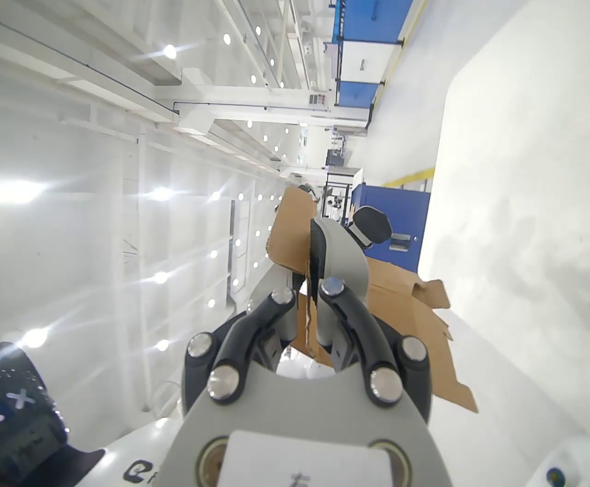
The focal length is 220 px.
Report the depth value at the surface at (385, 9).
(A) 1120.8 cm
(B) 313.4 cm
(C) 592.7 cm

(B) 313.4 cm

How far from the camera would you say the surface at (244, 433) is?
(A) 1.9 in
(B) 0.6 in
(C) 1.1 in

(A) 1.9 in

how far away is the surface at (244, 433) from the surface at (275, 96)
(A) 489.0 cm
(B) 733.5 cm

(A) 489.0 cm

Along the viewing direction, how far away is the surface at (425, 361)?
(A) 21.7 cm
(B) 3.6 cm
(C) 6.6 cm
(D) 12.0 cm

(C) 6.6 cm

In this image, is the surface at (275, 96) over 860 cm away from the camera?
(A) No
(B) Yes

(A) No

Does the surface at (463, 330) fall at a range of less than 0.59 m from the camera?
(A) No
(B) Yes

(B) Yes

